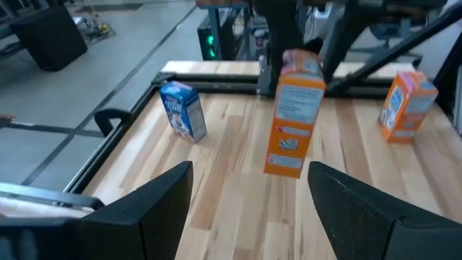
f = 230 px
* **the orange box at pixel (413, 93) offset from gripper (L/R) (cm; count left as positive):** -30
* **jaw tips to the orange box at pixel (413, 93) forward along the gripper's pointing direction (cm):** 30
